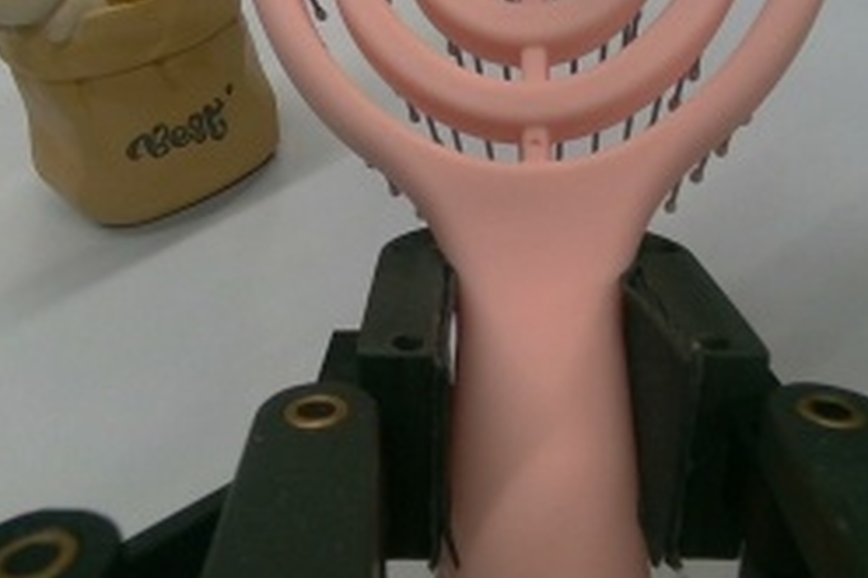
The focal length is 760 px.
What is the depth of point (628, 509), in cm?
7.4
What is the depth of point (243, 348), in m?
0.227
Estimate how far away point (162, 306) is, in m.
0.240
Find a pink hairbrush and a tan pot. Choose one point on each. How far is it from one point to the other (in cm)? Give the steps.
Pink hairbrush: at (537, 215), depth ≈ 8.0 cm
Tan pot: at (148, 103), depth ≈ 23.4 cm
Offset in the image plane ≈ 11.1 cm
Depth offset = 23.4 − 8.0 = 15.4 cm
Total distance = √(offset in the image plane² + depth offset²) = √(11.1² + 15.4²) = 19.0 cm
